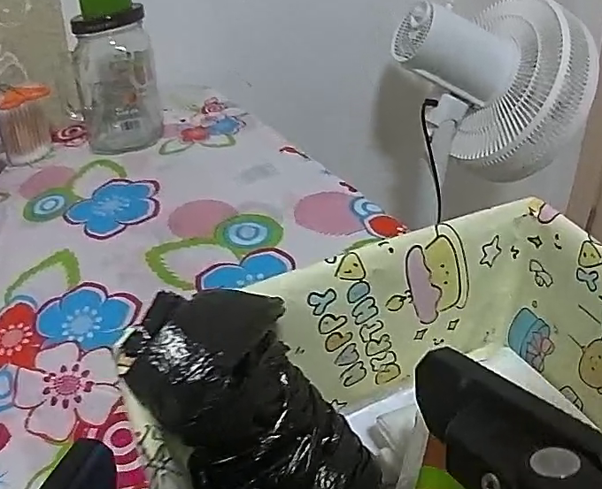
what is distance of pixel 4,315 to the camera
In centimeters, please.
33.0 cm
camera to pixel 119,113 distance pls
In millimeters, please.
492 mm
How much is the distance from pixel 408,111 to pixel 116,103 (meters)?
0.538 m
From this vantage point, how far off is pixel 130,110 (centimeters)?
49.5 cm
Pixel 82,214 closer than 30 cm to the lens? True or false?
False
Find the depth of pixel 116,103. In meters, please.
0.486 m
